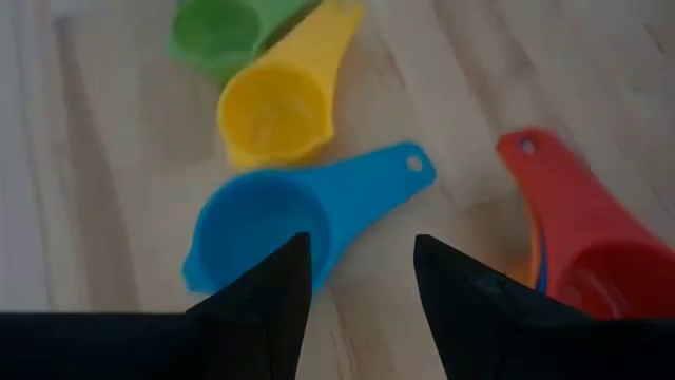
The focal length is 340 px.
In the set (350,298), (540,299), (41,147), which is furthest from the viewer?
(41,147)

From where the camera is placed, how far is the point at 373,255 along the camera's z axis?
0.649 feet

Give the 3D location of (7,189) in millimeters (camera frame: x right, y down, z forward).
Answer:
(-205, -3, 209)

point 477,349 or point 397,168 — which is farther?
point 397,168

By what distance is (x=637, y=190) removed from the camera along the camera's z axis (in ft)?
0.682

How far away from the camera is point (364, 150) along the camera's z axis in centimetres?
21.7

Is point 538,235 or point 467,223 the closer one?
point 538,235

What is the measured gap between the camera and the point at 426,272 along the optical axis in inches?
3.80

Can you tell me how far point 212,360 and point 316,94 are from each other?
0.572 ft

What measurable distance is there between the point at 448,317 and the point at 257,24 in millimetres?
204

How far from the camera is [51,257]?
19.7cm

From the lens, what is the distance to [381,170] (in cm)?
17.7

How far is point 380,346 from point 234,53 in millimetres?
192

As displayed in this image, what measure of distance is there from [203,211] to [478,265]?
5.20 inches

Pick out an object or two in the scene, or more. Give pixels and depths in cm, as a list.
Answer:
- teal cup (258,228): 18.9 cm

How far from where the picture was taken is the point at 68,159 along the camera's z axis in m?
0.215

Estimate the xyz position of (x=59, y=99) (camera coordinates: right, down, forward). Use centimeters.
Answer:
(-18.9, -6.3, 22.7)

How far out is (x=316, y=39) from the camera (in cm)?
20.5
